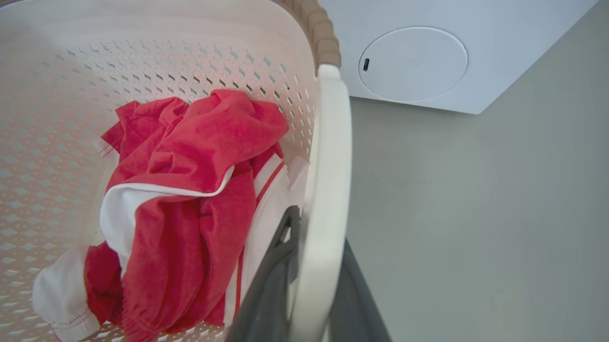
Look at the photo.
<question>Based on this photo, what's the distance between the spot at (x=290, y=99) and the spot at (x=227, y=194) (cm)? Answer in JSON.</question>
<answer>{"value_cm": 7.5}</answer>
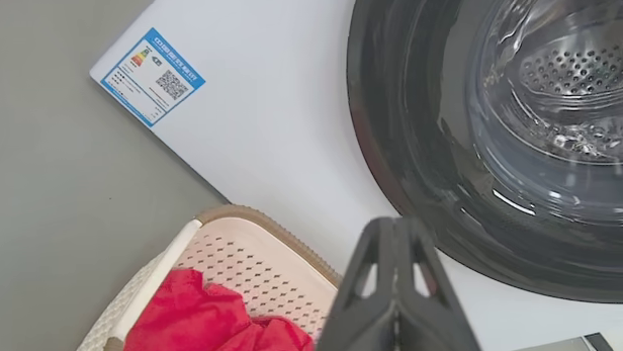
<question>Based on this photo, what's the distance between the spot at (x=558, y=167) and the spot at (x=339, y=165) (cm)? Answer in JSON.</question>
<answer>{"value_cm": 24.8}</answer>
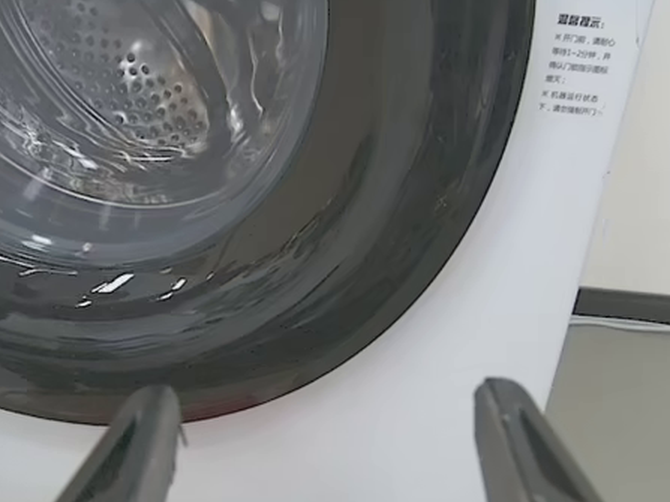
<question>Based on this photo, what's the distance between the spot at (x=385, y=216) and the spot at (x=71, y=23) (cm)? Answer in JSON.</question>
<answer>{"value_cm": 22.7}</answer>
